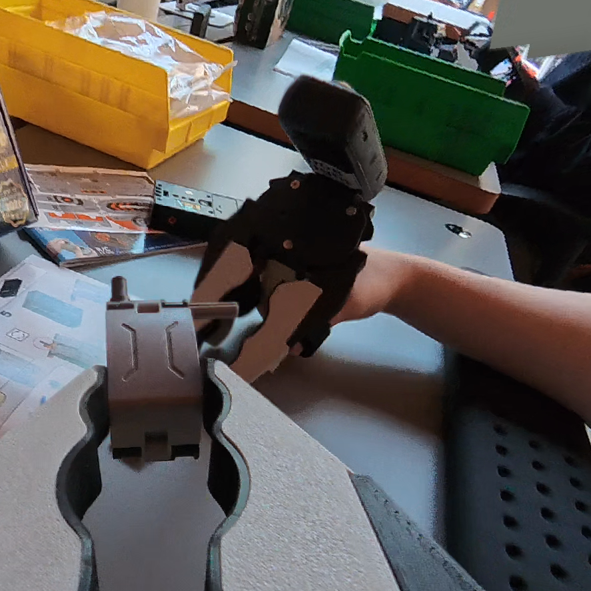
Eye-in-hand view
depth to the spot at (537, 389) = 45.8 cm
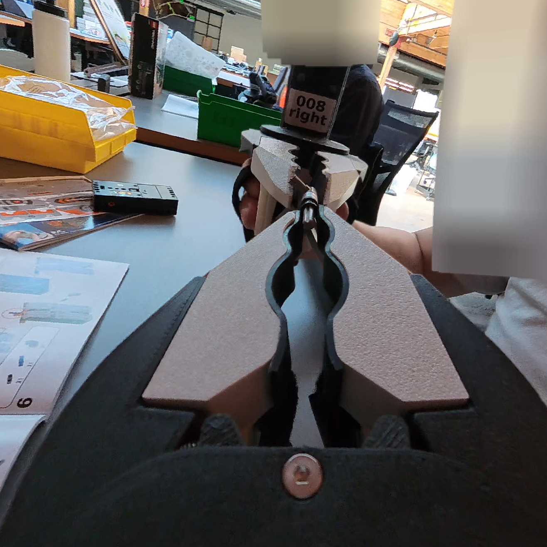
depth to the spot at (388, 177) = 130.5 cm
